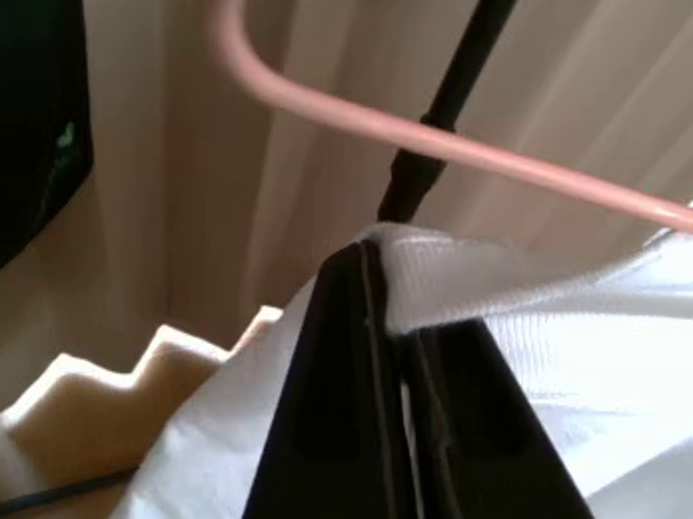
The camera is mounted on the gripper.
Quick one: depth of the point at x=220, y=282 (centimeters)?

98.6 cm

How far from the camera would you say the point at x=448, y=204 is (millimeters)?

1036 mm

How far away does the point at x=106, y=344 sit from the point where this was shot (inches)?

40.5 in

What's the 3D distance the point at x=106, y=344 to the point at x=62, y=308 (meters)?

0.142 m

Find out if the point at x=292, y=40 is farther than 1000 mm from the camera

no

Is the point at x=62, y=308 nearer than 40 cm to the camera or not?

no

